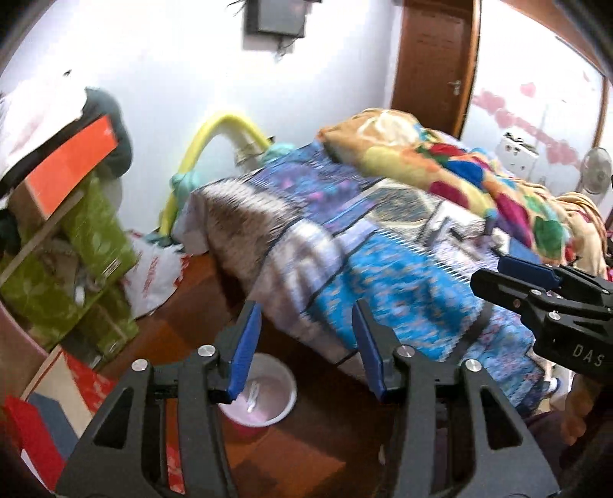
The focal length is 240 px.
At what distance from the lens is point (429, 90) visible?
2043mm

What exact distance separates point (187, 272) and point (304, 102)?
4.395ft

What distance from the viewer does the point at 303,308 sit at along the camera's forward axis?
40.1 cm

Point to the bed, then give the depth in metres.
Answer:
(383,268), 0.377 metres

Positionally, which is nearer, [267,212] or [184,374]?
[184,374]

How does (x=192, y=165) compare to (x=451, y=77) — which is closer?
(x=192, y=165)

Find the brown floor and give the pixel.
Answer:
(268, 452)

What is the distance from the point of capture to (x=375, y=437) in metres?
0.504

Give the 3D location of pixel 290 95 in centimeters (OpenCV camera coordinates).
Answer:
(-10.8, -98.7, 129.5)

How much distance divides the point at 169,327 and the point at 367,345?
87.5 centimetres

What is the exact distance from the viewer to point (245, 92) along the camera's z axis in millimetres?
1027

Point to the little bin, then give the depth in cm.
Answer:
[264, 391], 58.4 cm

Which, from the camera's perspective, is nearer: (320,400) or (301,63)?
(320,400)

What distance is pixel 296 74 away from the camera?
1227 millimetres

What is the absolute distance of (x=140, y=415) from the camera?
0.139 feet

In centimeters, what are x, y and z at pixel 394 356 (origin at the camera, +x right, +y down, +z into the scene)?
(3.0, 3.8, 7.1)

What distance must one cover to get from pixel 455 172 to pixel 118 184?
4.188 feet

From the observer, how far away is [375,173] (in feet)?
2.242

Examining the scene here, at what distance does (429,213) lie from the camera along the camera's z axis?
0.506 meters

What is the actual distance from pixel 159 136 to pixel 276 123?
0.774 m
